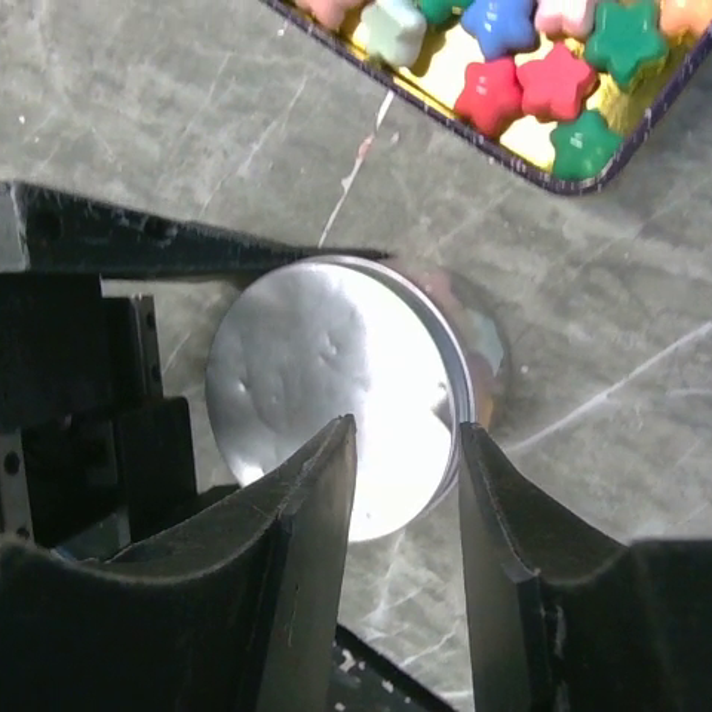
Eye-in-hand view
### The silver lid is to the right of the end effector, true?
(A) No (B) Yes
(A)

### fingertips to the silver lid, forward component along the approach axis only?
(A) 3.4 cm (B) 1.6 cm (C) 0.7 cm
(A)

